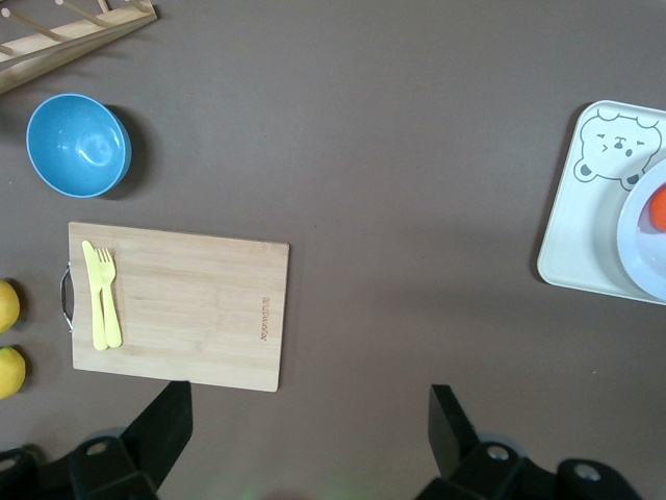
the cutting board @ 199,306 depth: 24.1 in
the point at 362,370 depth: 25.2 in
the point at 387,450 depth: 26.2 in
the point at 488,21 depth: 21.3 in
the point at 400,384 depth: 25.3 in
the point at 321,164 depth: 22.9 in
